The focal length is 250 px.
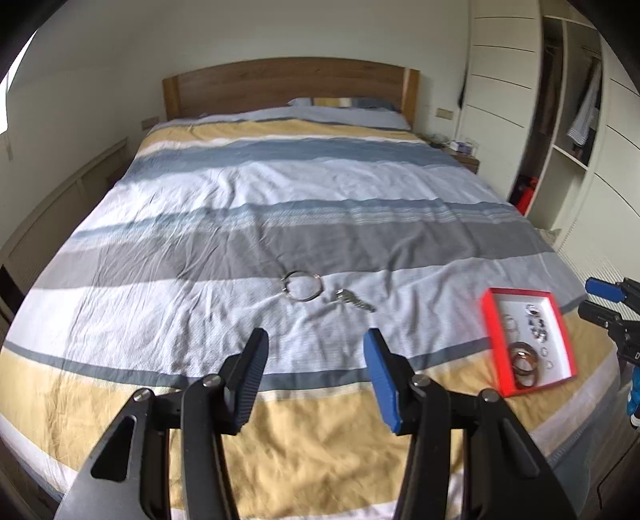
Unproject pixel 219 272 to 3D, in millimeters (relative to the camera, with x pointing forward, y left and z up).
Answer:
(427, 180, -6)

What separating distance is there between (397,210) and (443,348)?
1.259 ft

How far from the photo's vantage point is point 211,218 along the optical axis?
559 mm

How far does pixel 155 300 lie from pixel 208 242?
176mm

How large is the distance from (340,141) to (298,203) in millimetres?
640

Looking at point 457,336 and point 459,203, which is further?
point 459,203

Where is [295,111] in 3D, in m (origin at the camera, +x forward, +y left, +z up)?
(1.238, 0.125, 0.937)

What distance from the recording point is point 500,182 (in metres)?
1.303

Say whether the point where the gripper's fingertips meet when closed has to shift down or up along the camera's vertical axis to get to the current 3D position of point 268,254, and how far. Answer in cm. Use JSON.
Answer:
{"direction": "up", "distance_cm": 6.3}

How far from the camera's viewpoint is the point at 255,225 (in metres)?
0.532

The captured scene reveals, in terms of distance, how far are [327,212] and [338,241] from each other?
11.6 centimetres

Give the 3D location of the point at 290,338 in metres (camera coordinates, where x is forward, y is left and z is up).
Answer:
(0.344, 0.038, -0.099)

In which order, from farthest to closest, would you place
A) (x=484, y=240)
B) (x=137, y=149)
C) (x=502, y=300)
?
(x=137, y=149) > (x=484, y=240) > (x=502, y=300)

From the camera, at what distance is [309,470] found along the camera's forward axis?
210mm

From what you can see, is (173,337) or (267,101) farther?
(267,101)

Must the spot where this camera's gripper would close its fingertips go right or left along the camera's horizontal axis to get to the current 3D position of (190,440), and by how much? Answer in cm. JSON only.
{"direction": "left", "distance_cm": 3.3}

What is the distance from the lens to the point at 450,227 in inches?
21.80

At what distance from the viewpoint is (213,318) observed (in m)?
0.353

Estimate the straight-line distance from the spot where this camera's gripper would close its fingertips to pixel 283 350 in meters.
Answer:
0.219

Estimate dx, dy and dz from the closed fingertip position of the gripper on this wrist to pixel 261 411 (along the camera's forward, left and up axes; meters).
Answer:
(0.134, 0.069, -0.143)

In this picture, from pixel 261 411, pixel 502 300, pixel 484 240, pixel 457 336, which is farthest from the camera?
pixel 484 240

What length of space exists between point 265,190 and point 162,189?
39.8 centimetres

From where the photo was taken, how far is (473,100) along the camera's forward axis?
1311 millimetres

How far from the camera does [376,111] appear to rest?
1314mm

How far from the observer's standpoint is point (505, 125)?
1.095 metres

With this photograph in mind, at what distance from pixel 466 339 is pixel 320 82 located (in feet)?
5.606

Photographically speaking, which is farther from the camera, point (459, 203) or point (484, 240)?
point (459, 203)
